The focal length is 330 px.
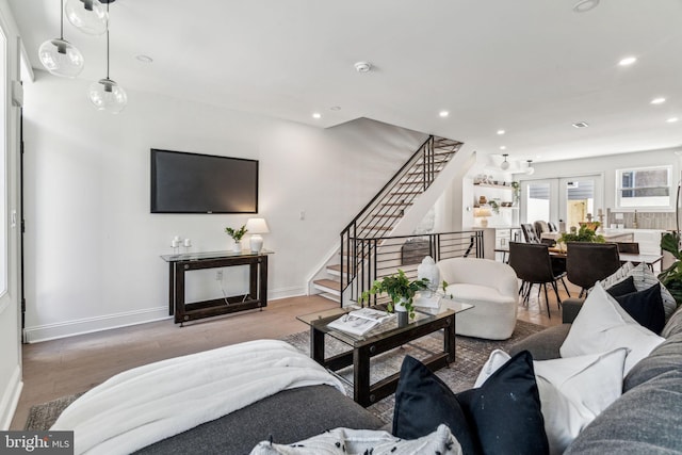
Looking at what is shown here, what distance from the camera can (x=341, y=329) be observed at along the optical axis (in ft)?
7.42

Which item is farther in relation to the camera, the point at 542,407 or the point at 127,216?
the point at 127,216

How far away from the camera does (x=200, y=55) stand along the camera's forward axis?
2906 mm

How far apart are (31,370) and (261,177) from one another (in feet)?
10.2

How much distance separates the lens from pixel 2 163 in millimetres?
2176

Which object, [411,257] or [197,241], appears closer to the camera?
[197,241]

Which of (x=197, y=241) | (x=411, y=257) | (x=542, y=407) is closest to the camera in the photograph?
(x=542, y=407)

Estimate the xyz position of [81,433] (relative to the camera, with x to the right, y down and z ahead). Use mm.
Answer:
(-840, 665, 1070)

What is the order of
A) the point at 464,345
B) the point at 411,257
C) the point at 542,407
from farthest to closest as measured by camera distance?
1. the point at 411,257
2. the point at 464,345
3. the point at 542,407

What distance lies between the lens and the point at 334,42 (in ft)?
8.67

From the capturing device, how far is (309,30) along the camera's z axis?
2488 mm

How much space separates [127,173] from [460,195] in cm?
610

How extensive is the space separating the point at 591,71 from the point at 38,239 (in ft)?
18.5

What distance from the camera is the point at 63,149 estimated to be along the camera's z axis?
133 inches

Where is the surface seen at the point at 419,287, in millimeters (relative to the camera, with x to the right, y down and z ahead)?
(611, 465, 2580)

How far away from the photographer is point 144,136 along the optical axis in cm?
382

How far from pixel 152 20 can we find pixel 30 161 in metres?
2.04

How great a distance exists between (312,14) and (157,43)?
1369 millimetres

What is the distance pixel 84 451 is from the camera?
100 centimetres

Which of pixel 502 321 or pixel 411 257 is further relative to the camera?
pixel 411 257

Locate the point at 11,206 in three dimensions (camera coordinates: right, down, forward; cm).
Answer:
(-232, -15, 232)

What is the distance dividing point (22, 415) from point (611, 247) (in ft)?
17.8

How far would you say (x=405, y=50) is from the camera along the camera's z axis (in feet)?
9.13
